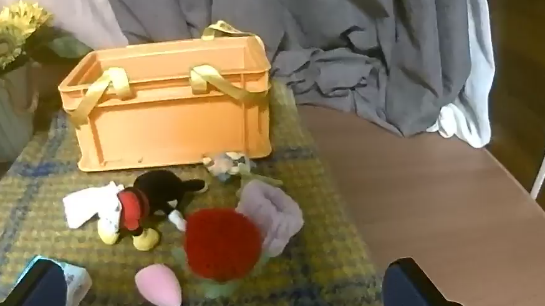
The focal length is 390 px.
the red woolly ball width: 76 mm
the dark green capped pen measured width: can't see any dark green capped pen
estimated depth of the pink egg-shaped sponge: 341 mm
